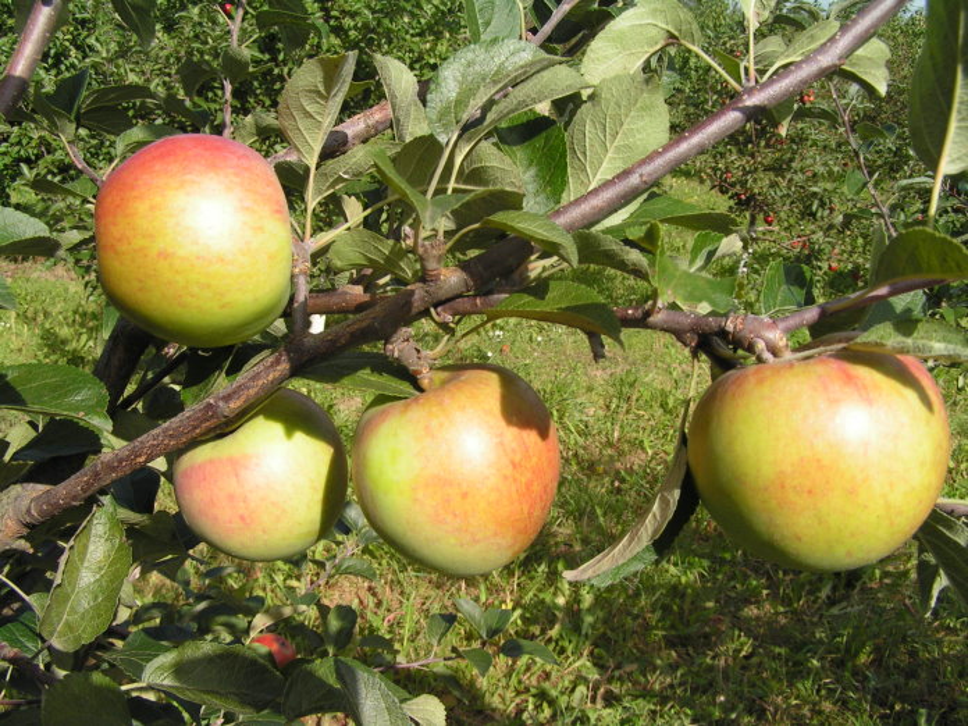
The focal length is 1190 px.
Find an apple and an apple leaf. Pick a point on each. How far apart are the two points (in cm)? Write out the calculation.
Apple: pixel (822, 458), depth ≈ 36.2 cm
Apple leaf: pixel (641, 529), depth ≈ 38.8 cm
Difference across the image ≈ 5.8 cm
Depth difference = 38.8 - 36.2 = 2.6 cm
Distance = √(difference across the image² + depth difference²) = √(5.8² + 2.6²) = 6.4 cm
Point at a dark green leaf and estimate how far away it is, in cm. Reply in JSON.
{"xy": [88, 583], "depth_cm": 42.9}
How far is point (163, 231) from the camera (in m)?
0.360
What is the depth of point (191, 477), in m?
0.447
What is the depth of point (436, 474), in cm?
38.9
